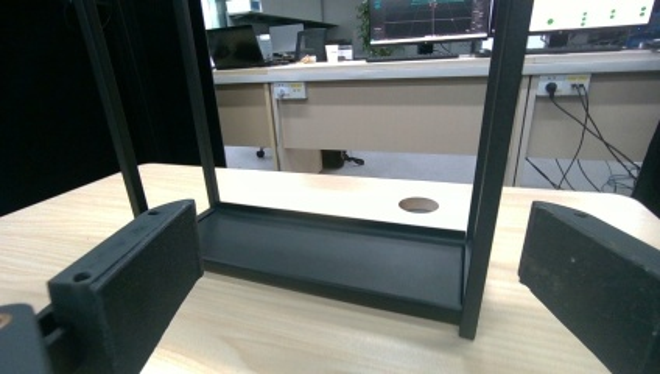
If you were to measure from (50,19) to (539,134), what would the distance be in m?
1.684

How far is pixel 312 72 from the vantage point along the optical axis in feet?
4.581

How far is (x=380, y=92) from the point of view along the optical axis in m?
1.356

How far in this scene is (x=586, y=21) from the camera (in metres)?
1.491

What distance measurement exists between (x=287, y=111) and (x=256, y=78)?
0.633ft

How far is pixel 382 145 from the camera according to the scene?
1.440 m

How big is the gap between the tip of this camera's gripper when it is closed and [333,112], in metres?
1.371

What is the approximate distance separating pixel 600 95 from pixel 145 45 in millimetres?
1671

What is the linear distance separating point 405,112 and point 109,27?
1142mm

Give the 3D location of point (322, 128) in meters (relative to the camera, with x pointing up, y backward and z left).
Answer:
(0.260, -1.487, 0.029)

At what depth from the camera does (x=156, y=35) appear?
1.285 m

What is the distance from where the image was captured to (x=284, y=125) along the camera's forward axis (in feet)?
5.031

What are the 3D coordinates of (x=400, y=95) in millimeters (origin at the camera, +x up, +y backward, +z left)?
(364, -1340, -281)

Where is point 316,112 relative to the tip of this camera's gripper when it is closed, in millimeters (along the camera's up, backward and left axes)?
(330, -1352, 64)

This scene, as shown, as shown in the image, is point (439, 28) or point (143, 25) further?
point (439, 28)

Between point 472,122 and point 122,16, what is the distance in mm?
1353

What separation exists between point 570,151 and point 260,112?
4.114ft

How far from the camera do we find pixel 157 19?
4.141 ft

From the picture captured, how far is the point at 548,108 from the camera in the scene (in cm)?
120.8

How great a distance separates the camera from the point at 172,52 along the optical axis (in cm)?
129.4

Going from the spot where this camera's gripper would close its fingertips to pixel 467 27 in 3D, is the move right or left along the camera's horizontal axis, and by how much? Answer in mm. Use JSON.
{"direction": "right", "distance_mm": 700}

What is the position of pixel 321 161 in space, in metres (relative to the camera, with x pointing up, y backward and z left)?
(0.182, -2.311, 0.056)

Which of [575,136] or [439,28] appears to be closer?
[575,136]
